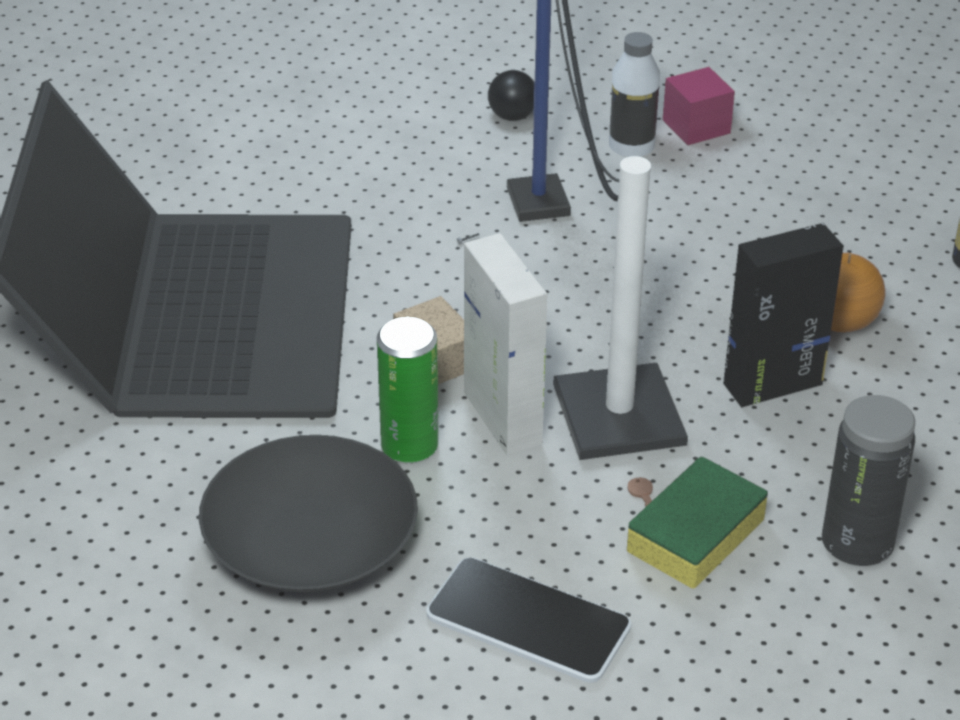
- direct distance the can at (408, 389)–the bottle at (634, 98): 0.5 metres
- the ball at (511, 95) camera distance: 2.2 metres
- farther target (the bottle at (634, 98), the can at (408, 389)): The bottle
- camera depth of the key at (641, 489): 1.8 metres
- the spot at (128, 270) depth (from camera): 2.0 metres
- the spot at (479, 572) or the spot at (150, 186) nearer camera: The spot at (479, 572)
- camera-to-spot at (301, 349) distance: 1.9 metres
